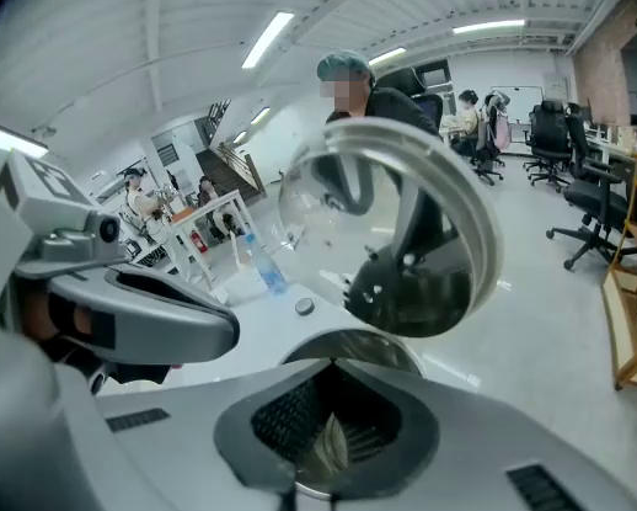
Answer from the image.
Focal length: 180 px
The depth of the surface at (209, 216) is 330 cm.
Depth-wise, of the surface at (507, 276) and the surface at (223, 266), the nearer is the surface at (507, 276).
In this photo, of the surface at (257, 302) and the surface at (212, 260), the one closer to the camera is the surface at (257, 302).
The distance from the camera to the surface at (215, 272) comes out to 236 cm.
The scene depth at the surface at (223, 270) is 234 cm.
